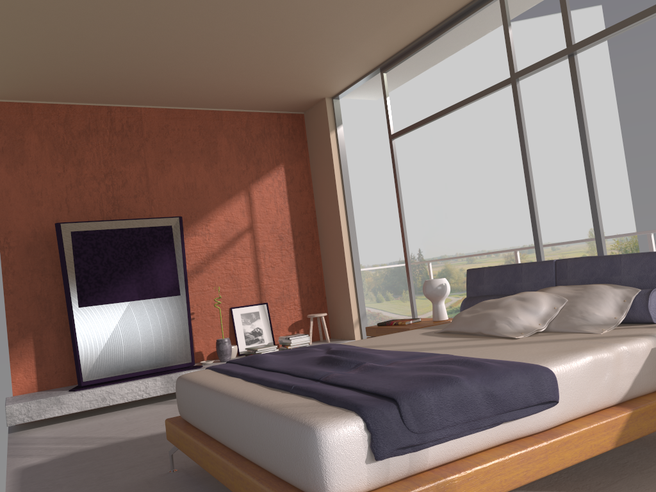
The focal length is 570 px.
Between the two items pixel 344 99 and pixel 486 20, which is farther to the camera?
pixel 344 99

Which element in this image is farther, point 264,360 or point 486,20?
point 486,20

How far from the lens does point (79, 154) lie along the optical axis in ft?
19.4

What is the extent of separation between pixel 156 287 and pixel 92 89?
6.77 feet

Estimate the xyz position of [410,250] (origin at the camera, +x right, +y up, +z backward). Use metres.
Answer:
(3.38, -0.20, -23.30)

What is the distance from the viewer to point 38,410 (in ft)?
16.3

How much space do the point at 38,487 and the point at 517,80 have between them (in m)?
4.32

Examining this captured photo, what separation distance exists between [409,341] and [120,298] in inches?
127

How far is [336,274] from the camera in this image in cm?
687

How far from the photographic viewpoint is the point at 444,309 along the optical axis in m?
4.61

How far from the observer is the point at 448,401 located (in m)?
1.99

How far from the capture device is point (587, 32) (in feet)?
73.3

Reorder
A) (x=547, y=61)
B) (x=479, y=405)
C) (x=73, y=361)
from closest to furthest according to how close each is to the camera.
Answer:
(x=479, y=405) → (x=547, y=61) → (x=73, y=361)

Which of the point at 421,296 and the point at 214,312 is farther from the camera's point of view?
the point at 421,296

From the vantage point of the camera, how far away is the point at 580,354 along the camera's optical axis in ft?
7.94

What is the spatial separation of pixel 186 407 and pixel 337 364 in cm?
97

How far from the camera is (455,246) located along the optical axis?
23.0 metres

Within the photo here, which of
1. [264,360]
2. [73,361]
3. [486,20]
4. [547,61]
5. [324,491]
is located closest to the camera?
[324,491]

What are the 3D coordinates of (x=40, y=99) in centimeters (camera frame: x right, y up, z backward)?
(-291, 148, -573)

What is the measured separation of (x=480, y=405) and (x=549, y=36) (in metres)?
23.9

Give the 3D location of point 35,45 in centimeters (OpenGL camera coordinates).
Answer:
(-235, 161, -457)

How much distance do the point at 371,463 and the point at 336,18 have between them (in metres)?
3.89

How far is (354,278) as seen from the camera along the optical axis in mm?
6677
